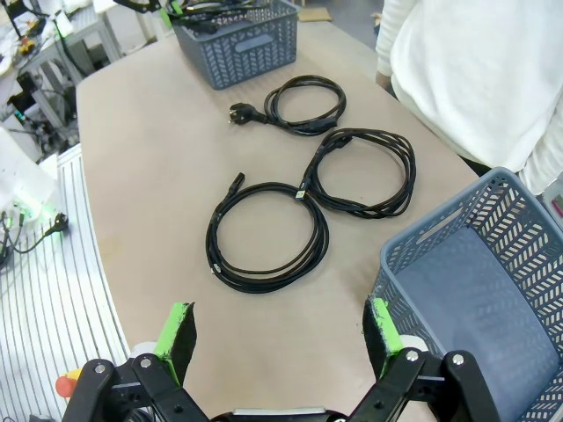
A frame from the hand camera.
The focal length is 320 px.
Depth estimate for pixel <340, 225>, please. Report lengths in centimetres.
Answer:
The depth is 44.2 cm.
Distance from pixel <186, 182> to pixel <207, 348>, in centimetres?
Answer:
About 26.5 cm apart.
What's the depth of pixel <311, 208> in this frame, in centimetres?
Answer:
Looks like 44.2 cm.
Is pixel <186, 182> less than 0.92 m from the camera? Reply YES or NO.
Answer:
YES
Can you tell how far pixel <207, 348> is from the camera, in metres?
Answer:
It's about 0.369 m away.
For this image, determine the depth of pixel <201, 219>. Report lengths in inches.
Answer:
About 18.2 in from the camera.
